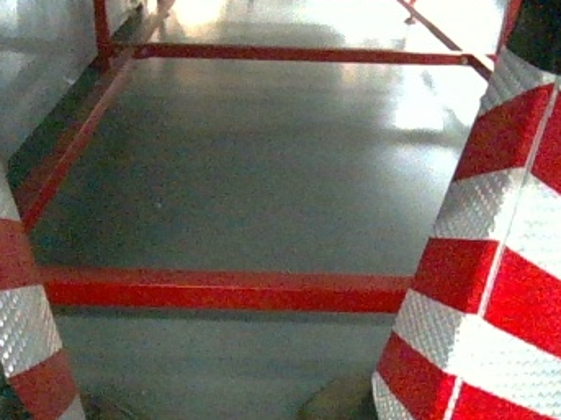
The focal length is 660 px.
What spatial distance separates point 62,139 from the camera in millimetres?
1321

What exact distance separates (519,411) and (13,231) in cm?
45.6

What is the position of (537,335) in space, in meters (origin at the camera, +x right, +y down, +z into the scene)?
(0.215, 0.106, 0.556)

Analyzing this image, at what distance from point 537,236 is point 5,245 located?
410 mm

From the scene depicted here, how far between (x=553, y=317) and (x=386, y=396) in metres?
0.227

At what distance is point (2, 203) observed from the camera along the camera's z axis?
49.6cm

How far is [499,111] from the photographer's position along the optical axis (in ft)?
1.816

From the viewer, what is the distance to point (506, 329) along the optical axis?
0.553 meters

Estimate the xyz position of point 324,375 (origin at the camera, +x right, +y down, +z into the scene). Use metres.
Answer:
(0.062, 0.234, 0.920)

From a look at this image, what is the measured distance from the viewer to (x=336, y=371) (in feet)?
3.049

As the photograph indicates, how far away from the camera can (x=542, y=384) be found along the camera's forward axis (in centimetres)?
57.4

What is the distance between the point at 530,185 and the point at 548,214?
1.15 inches

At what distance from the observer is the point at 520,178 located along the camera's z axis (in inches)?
20.26

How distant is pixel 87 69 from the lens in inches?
77.31

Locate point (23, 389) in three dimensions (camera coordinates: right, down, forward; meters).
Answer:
(-0.194, 0.136, 0.483)

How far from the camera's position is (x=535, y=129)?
503mm
